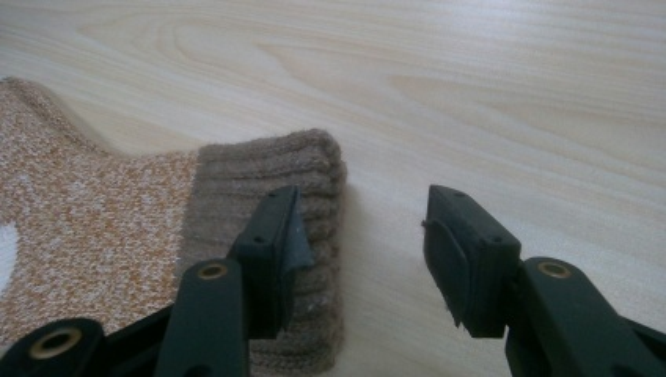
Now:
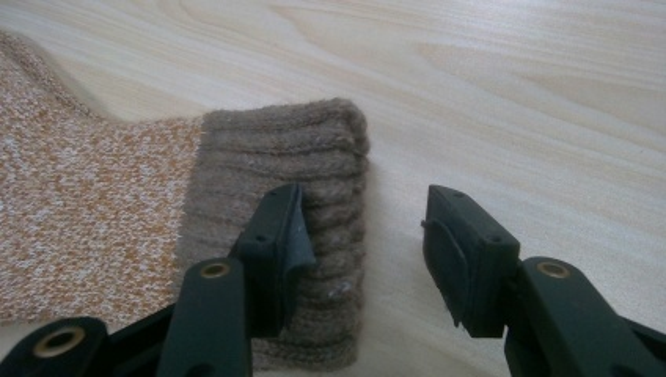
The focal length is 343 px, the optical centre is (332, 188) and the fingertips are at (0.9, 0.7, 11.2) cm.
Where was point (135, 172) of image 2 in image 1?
[138, 201]
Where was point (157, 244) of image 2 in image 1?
[158, 266]
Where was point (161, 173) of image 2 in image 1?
[160, 202]
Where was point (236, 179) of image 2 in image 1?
[226, 204]
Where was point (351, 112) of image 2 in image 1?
[326, 140]
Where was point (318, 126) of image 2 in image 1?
[297, 152]
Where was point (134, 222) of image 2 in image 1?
[137, 247]
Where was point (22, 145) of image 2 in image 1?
[35, 180]
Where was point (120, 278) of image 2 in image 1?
[125, 299]
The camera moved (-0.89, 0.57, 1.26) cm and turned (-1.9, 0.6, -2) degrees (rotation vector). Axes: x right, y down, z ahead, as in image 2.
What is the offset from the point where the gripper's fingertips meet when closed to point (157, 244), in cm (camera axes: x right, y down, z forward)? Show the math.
Same point in image 1: (158, 266)
Lens distortion: small
With the camera's turn undone = (158, 266) rotated by (1.9, -0.6, 2) degrees = (152, 248)
Shift in x = 152 - 157 = -5 px, too small to triangulate
Depth by eye ≈ 12.5 cm
Right of the camera = (x - centre x) × depth / focal length = (157 - 332) × 12.5 / 343 = -6.4 cm
Down from the camera = (y - centre y) × depth / focal length = (244 - 188) × 12.5 / 343 = 2.0 cm
From the fingertips = (right, down, depth) - fingertips = (-6.4, 2.0, 12.5) - (0.9, 0.7, 11.2) = (-7.3, 1.3, 1.3) cm
Would closing now pinch that exact spot? no
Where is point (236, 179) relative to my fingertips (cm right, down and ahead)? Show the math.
Same point in image 1: (226, 204)
Lens distortion: small
With the camera's turn undone = (226, 204) rotated by (1.9, -0.6, 2) degrees = (222, 189)
Shift in x = 222 - 236 = -14 px
Pixels from centre = 222 - 332 = -110 px
Depth = (focal length × move right - pixels from centre × move ahead) / shift = (343 × (-0.89) - (-110) × 1.26) / (-14) = (-305.27 - (-138.6)) / (-14) = -166.67 / (-14) = 11.9 cm
Right of the camera = (x - centre x) × depth / focal length = (236 - 332) × 11.9 / 343 = -3.3 cm
Down from the camera = (y - centre y) × depth / focal length = (179 - 188) × 11.9 / 343 = -0.3 cm
From the fingertips = (right, down, depth) - fingertips = (-3.3, -0.3, 11.9) - (0.9, 0.7, 11.2) = (-4.2, -1.0, 0.7) cm
Would closing now pinch that exact spot? maybe
